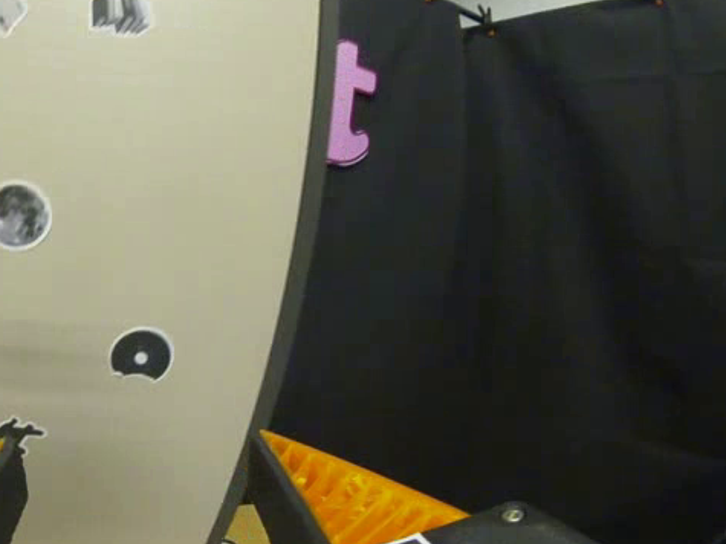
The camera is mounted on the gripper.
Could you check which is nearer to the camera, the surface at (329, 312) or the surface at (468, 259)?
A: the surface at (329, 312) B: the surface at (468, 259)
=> A: the surface at (329, 312)
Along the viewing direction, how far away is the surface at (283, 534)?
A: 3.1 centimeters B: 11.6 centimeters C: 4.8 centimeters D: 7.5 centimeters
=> B: 11.6 centimeters
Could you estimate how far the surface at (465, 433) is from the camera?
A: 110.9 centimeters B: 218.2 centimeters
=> A: 110.9 centimeters
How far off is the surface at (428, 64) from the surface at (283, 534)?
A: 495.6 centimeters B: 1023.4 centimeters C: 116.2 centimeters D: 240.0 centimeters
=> C: 116.2 centimeters
